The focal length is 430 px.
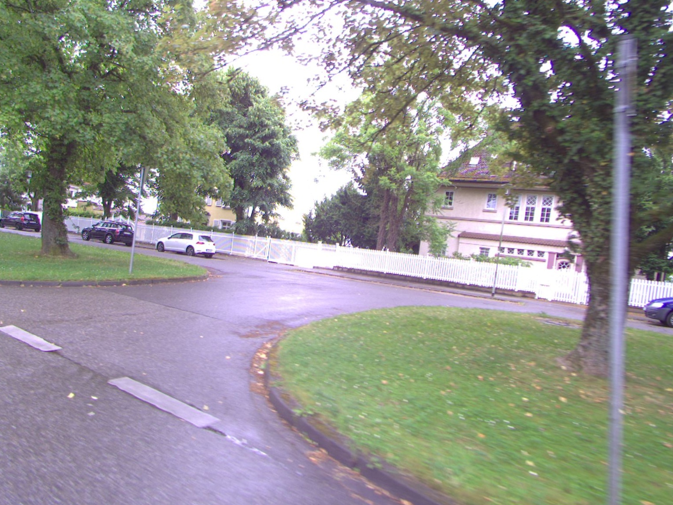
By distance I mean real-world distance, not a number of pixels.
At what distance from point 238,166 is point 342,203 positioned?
27.0ft

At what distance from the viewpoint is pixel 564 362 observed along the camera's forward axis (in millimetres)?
6439

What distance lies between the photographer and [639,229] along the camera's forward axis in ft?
19.6

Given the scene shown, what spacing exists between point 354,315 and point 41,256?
35.2 ft

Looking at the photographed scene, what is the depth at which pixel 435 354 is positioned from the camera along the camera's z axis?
6806mm

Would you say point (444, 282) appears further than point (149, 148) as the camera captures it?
Yes

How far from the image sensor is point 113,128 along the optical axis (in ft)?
36.5

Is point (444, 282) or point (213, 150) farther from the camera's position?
point (444, 282)

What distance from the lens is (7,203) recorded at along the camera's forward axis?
47956 mm

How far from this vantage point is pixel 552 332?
9734 millimetres

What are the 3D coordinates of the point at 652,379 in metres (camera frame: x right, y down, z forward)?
(4.59, 1.78, 6.44)

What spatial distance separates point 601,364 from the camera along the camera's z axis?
6.07 m

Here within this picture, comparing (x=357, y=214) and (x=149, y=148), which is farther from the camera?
(x=357, y=214)

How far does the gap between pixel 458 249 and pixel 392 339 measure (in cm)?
2479

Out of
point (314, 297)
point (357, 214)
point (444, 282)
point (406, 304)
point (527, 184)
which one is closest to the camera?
point (527, 184)

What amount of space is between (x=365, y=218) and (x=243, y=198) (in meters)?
9.98

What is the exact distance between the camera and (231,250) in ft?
103

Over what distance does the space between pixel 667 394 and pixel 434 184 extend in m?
21.3

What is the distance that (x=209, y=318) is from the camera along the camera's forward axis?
26.6 feet

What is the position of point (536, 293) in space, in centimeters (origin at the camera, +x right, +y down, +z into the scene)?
(1040, 208, 2283)

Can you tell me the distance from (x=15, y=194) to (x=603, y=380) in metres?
59.2

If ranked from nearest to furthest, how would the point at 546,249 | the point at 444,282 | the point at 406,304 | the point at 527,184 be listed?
the point at 527,184 → the point at 406,304 → the point at 444,282 → the point at 546,249

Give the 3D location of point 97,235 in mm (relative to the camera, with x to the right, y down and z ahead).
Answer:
(-16864, -1149, 29819)
